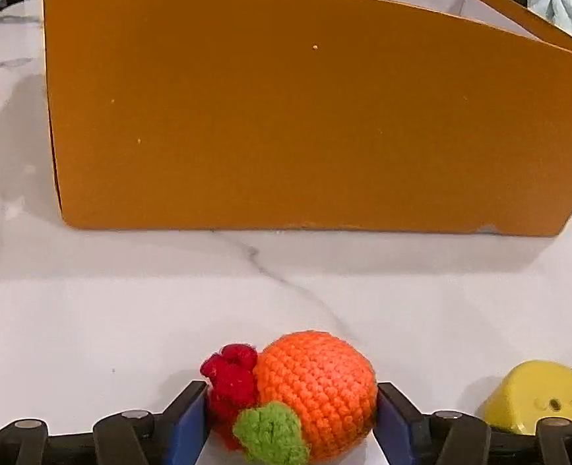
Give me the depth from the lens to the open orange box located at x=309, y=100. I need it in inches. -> about 7.7 in
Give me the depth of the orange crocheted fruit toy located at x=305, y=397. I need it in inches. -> about 4.9 in
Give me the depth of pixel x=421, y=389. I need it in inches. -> about 7.2 in
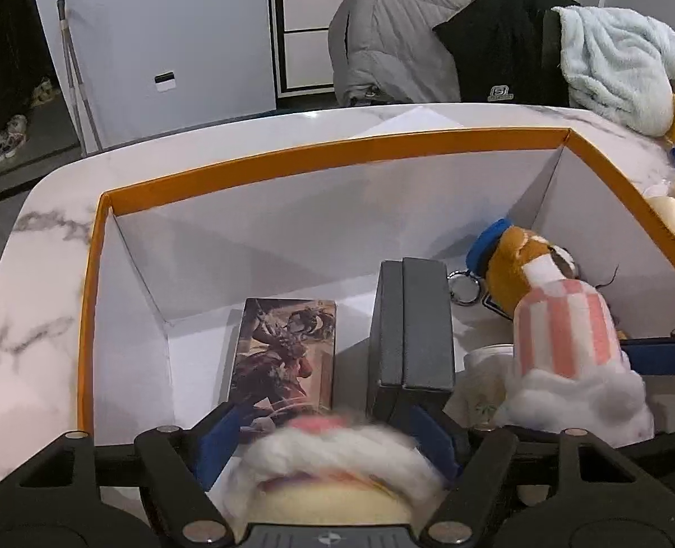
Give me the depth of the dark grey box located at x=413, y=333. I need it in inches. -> about 7.2 in
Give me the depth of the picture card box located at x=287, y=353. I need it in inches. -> about 9.1 in
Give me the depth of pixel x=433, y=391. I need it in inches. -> about 6.6 in
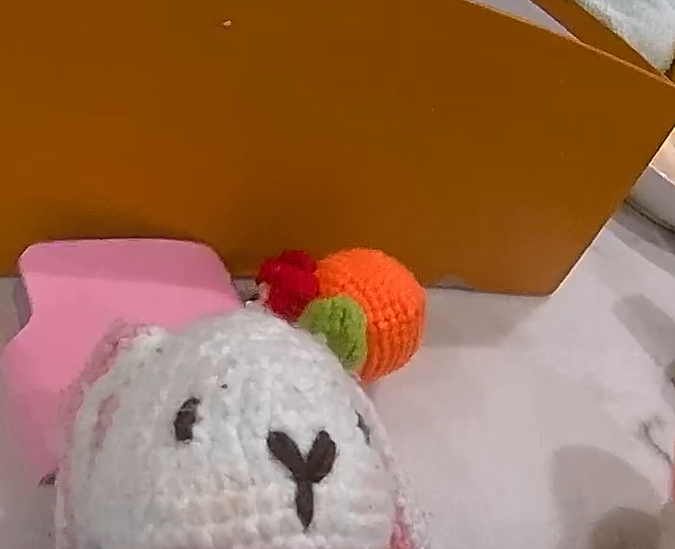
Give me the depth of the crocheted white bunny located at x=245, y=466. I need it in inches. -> about 4.2 in
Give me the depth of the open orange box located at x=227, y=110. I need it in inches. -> about 7.8 in
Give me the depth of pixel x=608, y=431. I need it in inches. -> about 10.7 in
